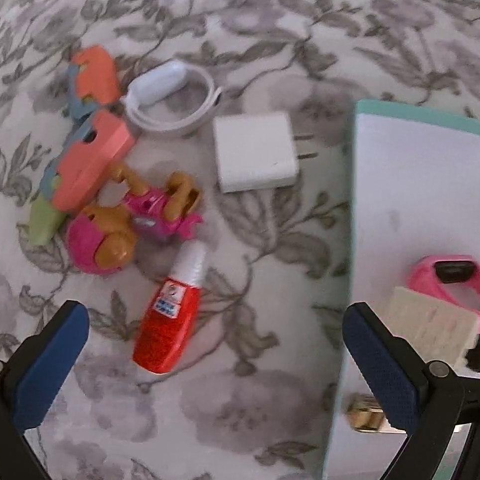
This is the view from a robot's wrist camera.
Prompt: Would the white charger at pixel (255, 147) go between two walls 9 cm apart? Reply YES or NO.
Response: YES

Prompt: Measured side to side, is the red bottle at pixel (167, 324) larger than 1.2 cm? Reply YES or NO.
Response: YES

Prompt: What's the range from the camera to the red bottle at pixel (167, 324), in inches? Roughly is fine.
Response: The depth is 6 in.

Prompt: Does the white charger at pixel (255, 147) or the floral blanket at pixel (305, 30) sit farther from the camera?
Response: Farther: the floral blanket

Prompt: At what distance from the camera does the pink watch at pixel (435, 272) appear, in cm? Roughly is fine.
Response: 13 cm or so.

